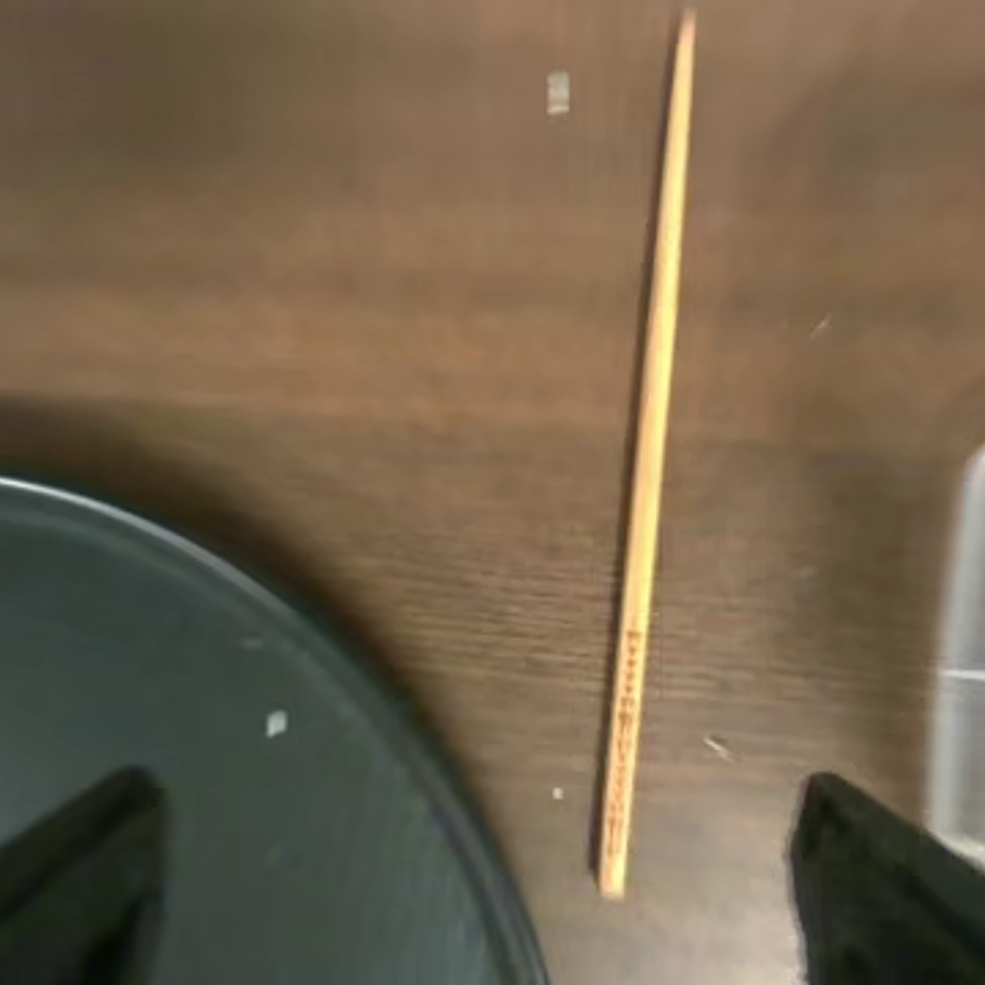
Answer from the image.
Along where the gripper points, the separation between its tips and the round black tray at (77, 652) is 6 inches.
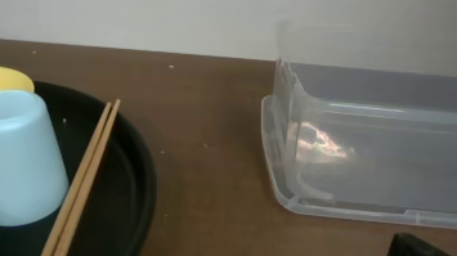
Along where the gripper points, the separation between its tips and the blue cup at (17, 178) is 7 inches.
